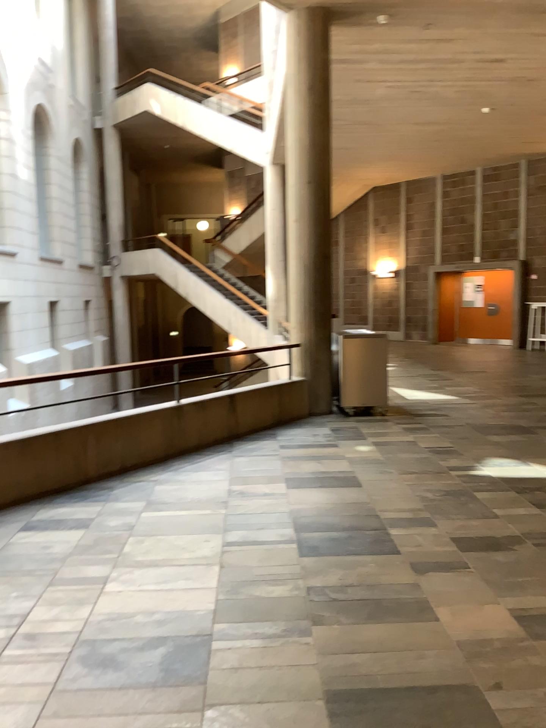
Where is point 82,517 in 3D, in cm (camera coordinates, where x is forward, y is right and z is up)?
(415, -130, -111)

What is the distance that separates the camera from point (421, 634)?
2.66 m

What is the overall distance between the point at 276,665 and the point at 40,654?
1012 millimetres

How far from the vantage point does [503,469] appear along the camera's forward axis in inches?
195

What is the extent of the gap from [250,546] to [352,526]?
70 centimetres

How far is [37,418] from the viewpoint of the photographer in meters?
4.77

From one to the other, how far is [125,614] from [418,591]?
1445 mm

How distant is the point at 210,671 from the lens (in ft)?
8.05

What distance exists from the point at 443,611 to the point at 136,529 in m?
2.02

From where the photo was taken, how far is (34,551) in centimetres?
363

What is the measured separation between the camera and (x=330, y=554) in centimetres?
349

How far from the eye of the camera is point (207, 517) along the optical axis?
4121 millimetres

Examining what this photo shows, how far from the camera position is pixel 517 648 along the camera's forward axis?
8.34ft

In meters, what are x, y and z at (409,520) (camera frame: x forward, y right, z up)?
(3.97, 0.90, -1.08)

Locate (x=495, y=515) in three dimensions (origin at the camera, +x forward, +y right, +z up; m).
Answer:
(4.03, 1.48, -1.06)

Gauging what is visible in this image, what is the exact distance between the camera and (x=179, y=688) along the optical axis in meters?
2.36
